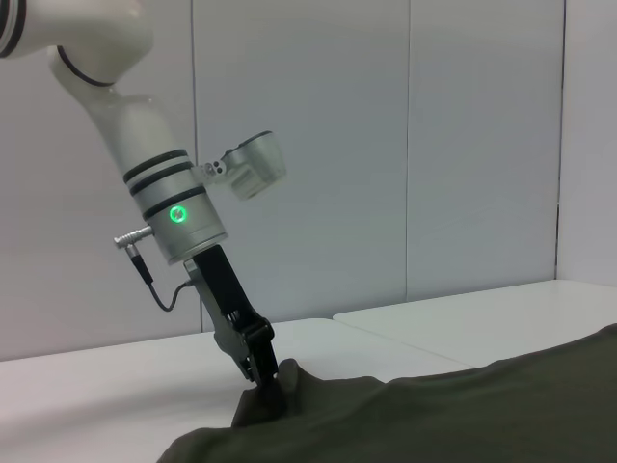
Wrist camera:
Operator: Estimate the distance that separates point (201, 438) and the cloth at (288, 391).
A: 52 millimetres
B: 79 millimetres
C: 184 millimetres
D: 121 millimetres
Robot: D
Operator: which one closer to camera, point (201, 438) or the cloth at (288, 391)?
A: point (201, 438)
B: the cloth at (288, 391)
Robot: A
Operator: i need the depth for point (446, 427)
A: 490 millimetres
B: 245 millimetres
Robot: A
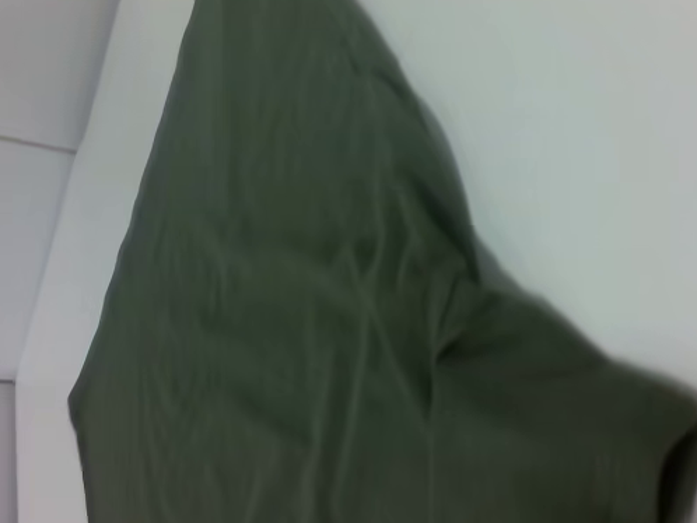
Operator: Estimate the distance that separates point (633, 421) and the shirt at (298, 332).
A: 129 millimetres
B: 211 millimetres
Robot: B
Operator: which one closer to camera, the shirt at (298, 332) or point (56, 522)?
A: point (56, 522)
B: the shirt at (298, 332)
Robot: B
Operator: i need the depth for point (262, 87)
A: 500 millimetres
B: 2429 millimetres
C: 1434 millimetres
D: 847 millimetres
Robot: A
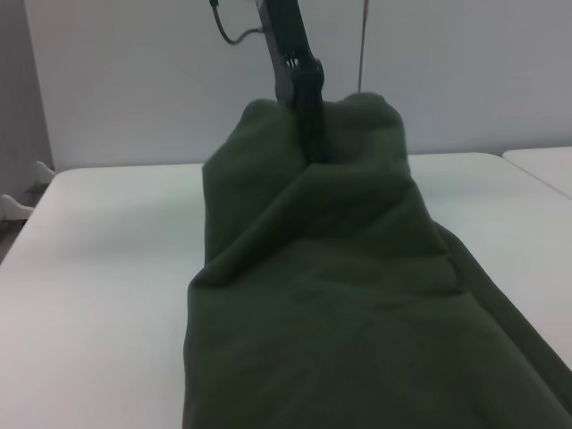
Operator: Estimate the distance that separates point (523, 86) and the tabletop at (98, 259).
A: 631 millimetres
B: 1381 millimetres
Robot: A
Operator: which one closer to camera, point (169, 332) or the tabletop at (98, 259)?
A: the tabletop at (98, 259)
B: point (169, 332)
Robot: B
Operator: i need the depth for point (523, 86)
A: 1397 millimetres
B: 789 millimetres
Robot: B
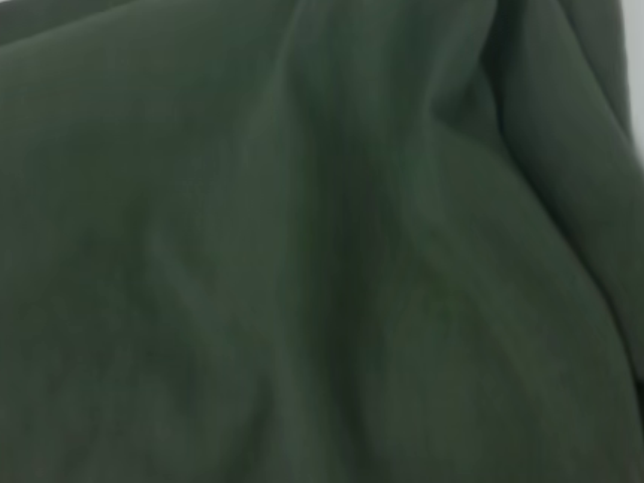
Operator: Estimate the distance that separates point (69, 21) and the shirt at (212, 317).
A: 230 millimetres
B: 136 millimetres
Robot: B
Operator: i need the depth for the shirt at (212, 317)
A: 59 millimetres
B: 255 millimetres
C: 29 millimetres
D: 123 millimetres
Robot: B
